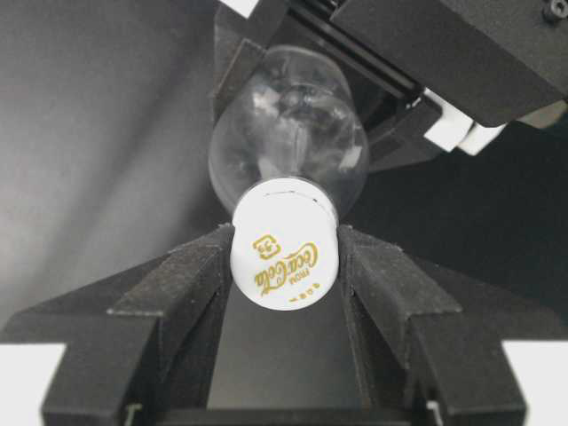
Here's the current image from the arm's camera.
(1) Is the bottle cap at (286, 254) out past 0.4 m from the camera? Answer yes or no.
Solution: No.
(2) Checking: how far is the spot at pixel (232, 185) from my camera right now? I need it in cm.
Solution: 23 cm, roughly.
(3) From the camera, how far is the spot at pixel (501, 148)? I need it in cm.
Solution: 36 cm from the camera.
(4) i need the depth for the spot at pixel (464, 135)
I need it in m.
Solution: It's about 0.26 m away.
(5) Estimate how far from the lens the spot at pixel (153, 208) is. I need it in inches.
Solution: 15 in.
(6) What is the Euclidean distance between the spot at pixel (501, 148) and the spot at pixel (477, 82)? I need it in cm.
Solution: 21 cm or so.
